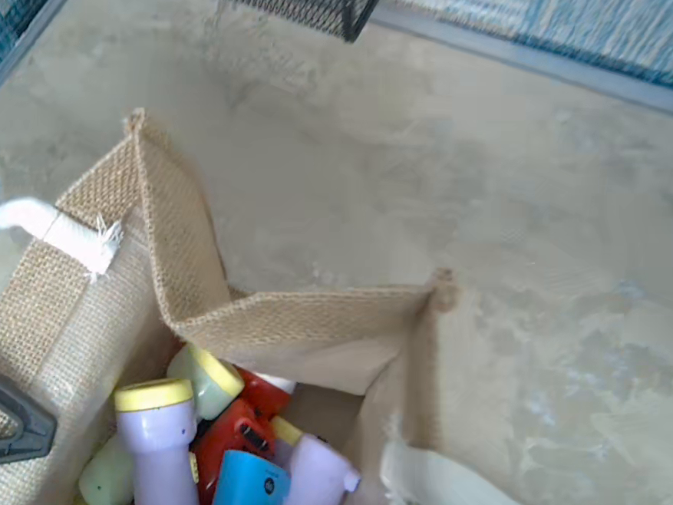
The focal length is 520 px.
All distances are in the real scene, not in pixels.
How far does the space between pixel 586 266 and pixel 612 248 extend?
0.022 m

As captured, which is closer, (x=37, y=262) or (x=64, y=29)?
(x=37, y=262)

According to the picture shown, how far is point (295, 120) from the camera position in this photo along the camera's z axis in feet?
1.566

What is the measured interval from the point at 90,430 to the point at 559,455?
0.302 meters

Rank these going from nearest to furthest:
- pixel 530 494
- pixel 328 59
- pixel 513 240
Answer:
pixel 530 494
pixel 513 240
pixel 328 59

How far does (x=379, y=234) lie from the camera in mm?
438

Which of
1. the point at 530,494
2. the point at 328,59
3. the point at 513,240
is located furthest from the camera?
the point at 328,59

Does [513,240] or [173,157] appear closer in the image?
[173,157]

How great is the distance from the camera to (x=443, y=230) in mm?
440

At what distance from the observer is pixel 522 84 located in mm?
488

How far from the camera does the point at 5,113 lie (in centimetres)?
48.2

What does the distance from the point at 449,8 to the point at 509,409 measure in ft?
1.106

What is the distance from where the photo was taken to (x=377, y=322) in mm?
197

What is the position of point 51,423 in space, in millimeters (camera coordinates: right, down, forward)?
(-119, 67, 195)

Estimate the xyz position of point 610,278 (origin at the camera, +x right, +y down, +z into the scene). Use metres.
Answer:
(0.182, 0.017, 0.429)

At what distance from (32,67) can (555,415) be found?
56.2 centimetres

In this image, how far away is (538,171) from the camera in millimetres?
459

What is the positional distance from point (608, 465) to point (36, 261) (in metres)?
0.367

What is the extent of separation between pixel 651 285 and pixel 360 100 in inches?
9.79

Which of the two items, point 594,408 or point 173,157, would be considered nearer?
point 173,157

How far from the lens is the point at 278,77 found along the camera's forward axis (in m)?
0.495

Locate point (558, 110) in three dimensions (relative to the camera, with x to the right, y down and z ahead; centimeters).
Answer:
(16.7, -10.6, 47.9)

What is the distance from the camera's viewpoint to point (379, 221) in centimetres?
44.2
